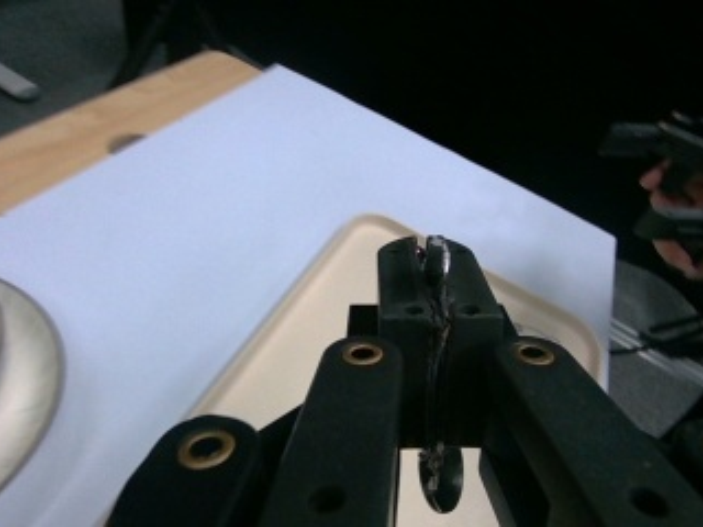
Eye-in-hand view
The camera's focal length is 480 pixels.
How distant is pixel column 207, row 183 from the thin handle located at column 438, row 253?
0.403 m

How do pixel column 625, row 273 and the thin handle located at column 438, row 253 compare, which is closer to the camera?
The thin handle located at column 438, row 253

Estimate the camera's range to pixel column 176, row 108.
0.558 m

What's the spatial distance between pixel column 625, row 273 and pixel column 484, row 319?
1.731 m

